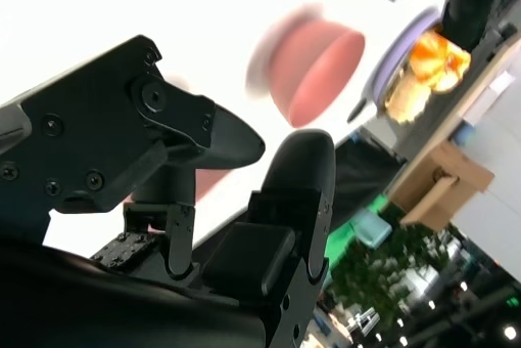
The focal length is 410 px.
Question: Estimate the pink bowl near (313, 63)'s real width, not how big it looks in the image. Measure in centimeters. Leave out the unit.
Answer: 9.8

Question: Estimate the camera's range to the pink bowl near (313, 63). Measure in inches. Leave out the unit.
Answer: 14.5

